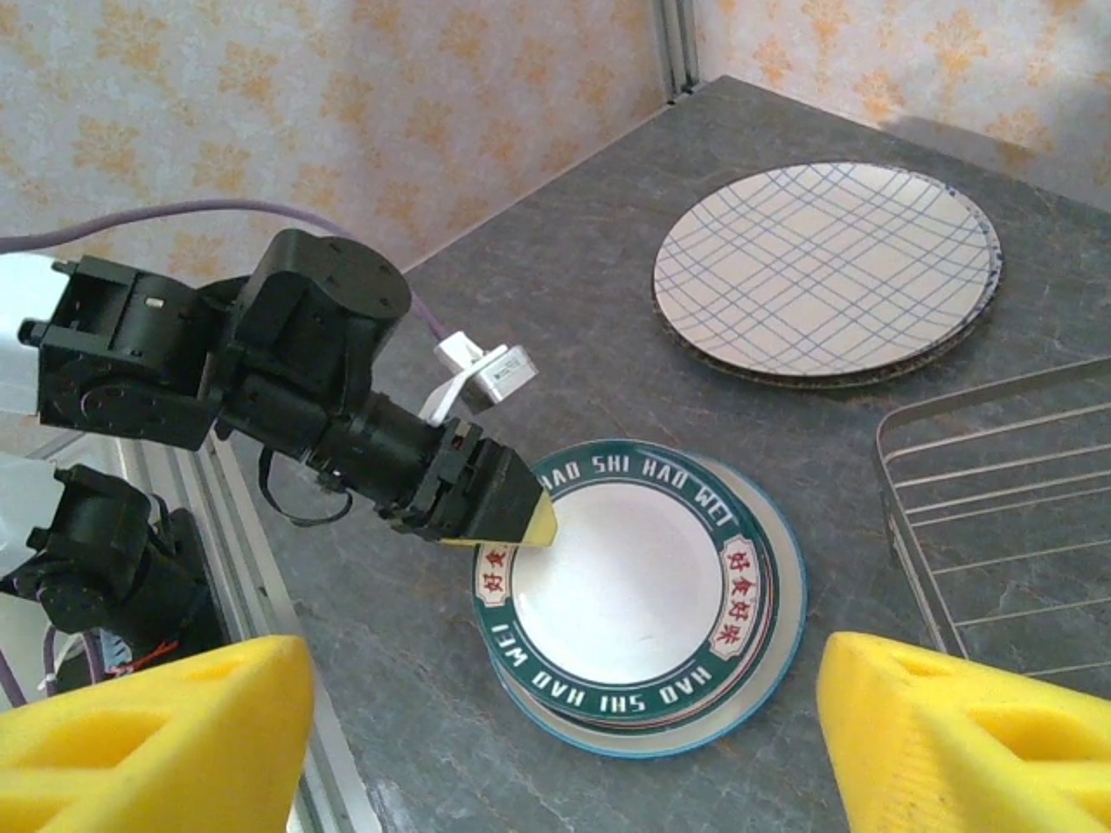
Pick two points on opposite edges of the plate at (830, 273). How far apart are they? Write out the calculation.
Physical span ~ 25.9 cm
Edge pixels: (655, 275), (1000, 275)
Apparent span = 1000 - 655 = 345 px
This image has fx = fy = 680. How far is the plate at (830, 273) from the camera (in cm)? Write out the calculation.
Depth = focal length * physical span / apparent span = 680 * 25.9 / 345 = 51.0 cm
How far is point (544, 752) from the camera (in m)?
0.402
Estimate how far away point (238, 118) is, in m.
0.644
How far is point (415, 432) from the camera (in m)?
0.366
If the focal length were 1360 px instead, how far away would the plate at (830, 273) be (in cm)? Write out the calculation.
Depth = focal length * physical span / apparent span = 1360 * 25.9 / 345 = 102.1 cm
